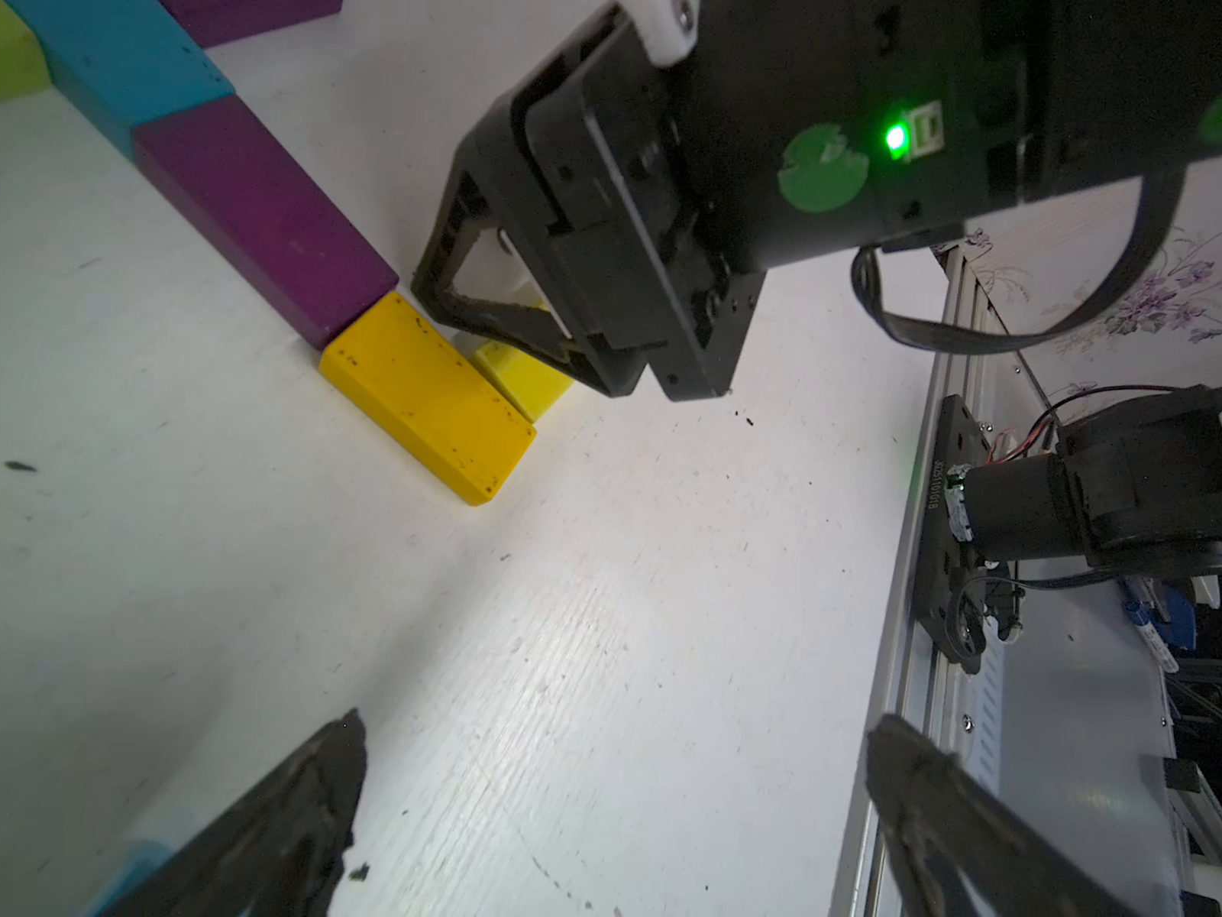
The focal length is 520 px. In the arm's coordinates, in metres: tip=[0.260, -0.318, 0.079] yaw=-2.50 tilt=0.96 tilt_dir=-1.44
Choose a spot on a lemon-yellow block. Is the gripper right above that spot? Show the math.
Lemon-yellow block: at (524, 374)
Where the gripper would land: (473, 705)
Offset right in the image ≈ 0.003 m
Offset up in the image ≈ 0.095 m
Image right, in the arm's axes = (cos(yaw), sin(yaw)) = (cos(-2.50), sin(-2.50)) = (-0.801, -0.598)
Image up, in the arm's axes = (-sin(yaw), cos(yaw)) = (0.598, -0.801)
Move = offset right * image right + offset up * image up = 0.003 * (-0.801, -0.598) + 0.095 * (0.598, -0.801) = (0.054, -0.078) m
Goal = tip + move = (0.260, -0.318) + (0.054, -0.078) = (0.314, -0.396) m
Distance to move = sqrt(0.054^2 + (-0.078)^2) = 0.095 m
Lined up (within 0.02 m)? 0.095 >= 0.02, so no
